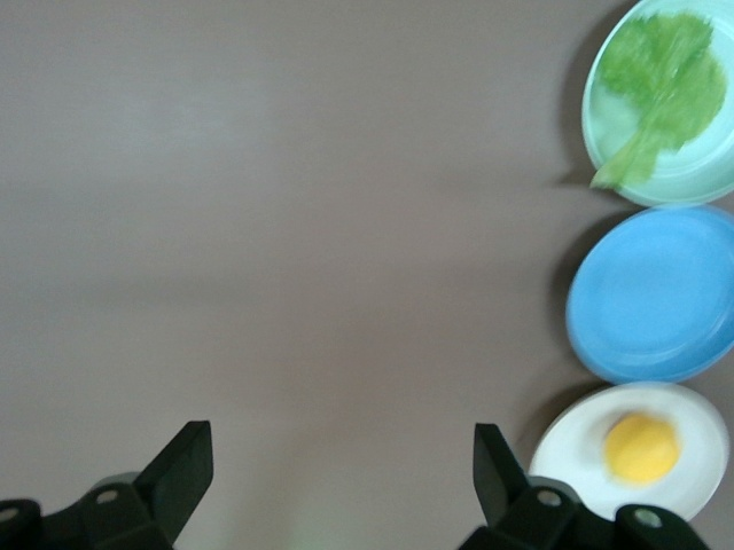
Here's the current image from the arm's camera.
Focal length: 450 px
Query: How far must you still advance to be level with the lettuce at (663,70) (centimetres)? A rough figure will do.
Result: 25 cm.
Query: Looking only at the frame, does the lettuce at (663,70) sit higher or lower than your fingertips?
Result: Higher.
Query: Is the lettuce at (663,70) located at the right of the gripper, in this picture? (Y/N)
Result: Y.
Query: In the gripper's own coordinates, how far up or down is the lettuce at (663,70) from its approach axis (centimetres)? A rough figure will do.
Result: Up: 23 cm.
